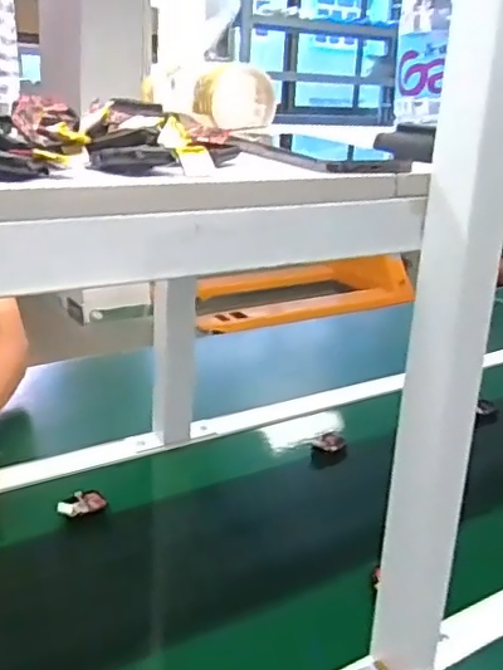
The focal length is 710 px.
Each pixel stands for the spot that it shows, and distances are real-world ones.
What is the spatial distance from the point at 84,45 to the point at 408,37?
220.6 centimetres

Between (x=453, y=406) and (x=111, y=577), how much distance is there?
0.504 m

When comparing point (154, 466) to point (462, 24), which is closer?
point (462, 24)

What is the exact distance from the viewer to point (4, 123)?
1.210 ft

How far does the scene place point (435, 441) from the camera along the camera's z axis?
0.524 m

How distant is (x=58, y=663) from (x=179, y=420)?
297 mm

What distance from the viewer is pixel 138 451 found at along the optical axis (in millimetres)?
913

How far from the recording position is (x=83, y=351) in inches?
112.12

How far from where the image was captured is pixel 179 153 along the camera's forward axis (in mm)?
400

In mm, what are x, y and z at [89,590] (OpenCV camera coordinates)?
(-181, 285, 815)

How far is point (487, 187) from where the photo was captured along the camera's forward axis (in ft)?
1.497

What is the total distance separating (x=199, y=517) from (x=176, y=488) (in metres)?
0.058

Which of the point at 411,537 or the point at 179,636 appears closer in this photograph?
the point at 411,537

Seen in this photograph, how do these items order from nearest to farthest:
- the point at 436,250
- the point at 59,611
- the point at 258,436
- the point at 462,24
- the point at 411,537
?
the point at 462,24 → the point at 436,250 → the point at 411,537 → the point at 59,611 → the point at 258,436

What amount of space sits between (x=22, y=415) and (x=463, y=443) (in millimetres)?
672

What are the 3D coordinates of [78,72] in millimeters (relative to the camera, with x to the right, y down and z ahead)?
(-636, -968, 2541)

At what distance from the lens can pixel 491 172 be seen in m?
0.452

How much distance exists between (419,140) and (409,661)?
40.9cm

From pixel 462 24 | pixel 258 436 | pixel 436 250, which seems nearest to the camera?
pixel 462 24

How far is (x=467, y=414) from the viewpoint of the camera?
0.522 metres

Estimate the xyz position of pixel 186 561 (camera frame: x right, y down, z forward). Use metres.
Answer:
(-0.092, 0.321, 1.032)

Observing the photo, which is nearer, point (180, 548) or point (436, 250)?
point (436, 250)

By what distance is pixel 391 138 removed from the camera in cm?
55.2
